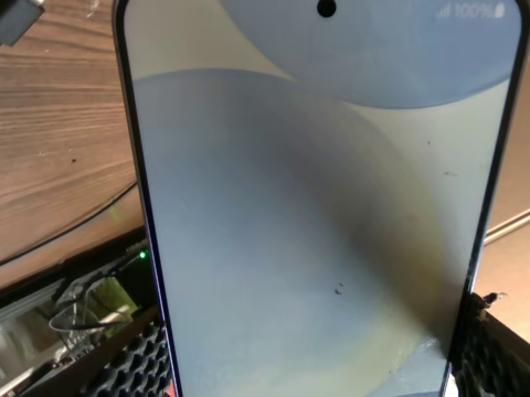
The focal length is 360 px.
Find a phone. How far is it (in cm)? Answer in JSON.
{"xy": [318, 108], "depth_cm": 7.0}
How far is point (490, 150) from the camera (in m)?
0.072
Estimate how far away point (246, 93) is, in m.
0.069
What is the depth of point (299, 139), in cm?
7.2
